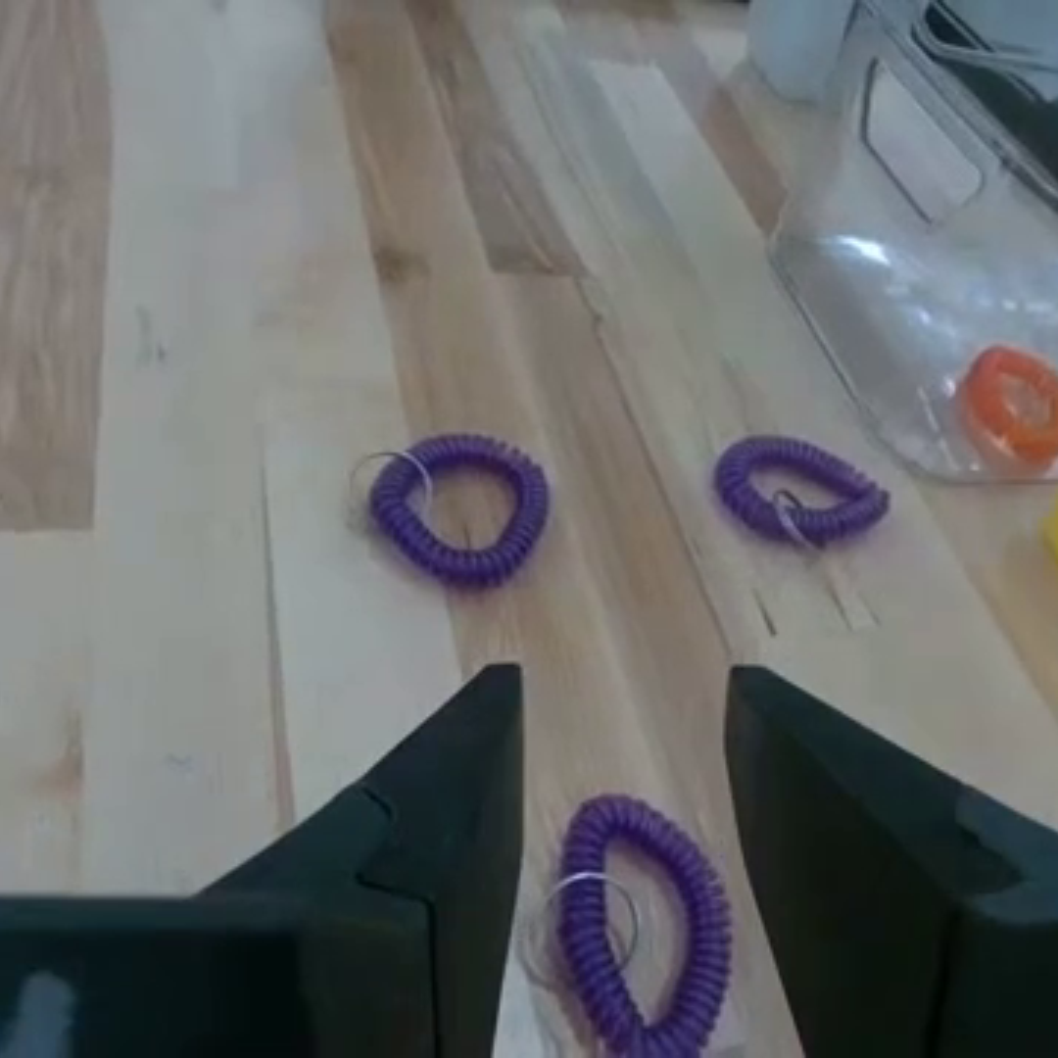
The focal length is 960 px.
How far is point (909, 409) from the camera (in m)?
0.352
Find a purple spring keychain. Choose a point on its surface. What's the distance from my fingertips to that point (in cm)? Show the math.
Where the fingertips would meet: pixel (628, 697), depth: about 10.9 cm
Purple spring keychain: pixel (612, 818), depth: about 21.5 cm
Ahead = object depth - fingertip depth = 21.5 - 10.9 = 10.6 cm
Right of the fingertips: about 0.7 cm
Down from the fingertips: about 4.5 cm
Straight-line distance = sqrt(ahead^2 + right^2 + down^2) = sqrt(10.6^2 + 0.7^2 + 4.5^2) = 11.5 cm
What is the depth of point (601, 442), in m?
0.303
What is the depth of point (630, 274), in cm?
36.6
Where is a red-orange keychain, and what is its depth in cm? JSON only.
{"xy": [1033, 439], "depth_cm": 34.7}
